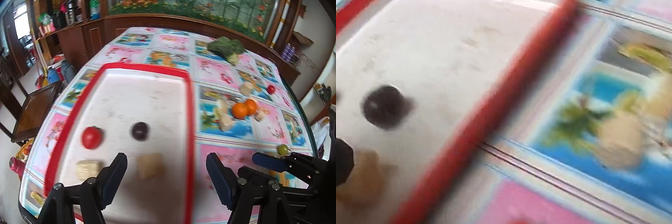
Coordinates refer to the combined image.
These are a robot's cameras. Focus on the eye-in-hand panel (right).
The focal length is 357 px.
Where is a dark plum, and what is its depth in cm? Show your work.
Location: (383, 106)
Endpoints: (372, 124), (399, 90)
Span in the image = √((399 - 372)² + (124 - 90)²) = 43 px
Actual span ≈ 2.8 cm
Distance from the camera = focal length · actual span / span in the image = 357 · 2.8 / 43 = 23.2 cm
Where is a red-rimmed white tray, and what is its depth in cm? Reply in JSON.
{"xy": [486, 108], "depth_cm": 18.6}
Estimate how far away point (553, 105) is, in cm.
21.3
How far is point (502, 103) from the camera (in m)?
0.200
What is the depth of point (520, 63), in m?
0.196
